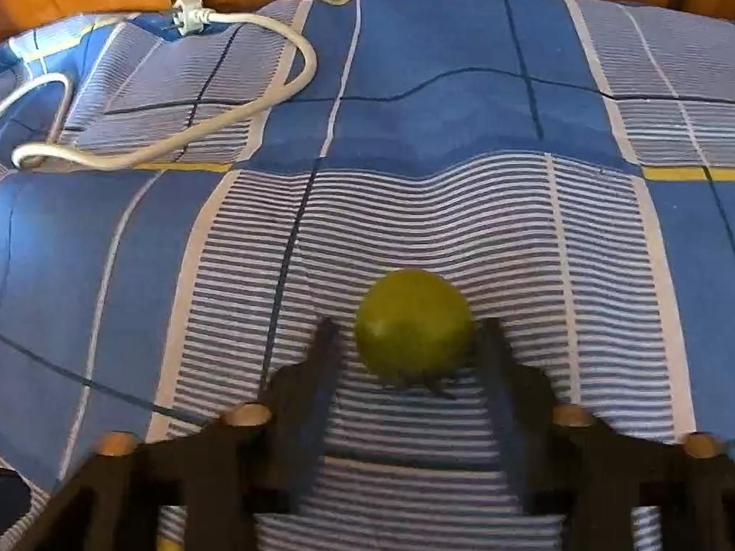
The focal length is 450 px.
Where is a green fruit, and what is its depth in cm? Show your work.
Location: (415, 324)
Edge pixels: (356, 323), (473, 333)
Apparent size = √((473 - 356)² + (333 - 323)²) = 117 px
Actual size ≈ 3.0 cm
Depth = focal length × actual size / apparent size = 450 × 3.0 / 117 = 11.5 cm
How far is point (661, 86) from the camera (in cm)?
19.1
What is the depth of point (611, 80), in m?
0.195
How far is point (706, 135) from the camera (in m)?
0.169
